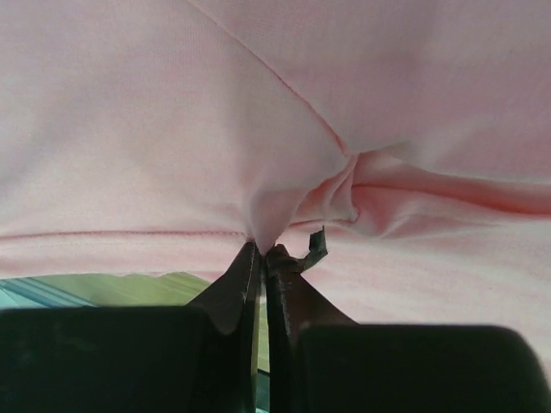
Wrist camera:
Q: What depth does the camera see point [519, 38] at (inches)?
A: approx. 2.9 inches
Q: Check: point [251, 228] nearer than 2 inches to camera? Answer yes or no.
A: no
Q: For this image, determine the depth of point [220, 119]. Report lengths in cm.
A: approx. 11.1 centimetres
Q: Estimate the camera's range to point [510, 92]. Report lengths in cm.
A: approx. 8.0 centimetres
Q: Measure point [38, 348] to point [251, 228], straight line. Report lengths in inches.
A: approx. 4.2 inches
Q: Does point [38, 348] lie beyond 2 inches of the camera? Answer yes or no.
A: no
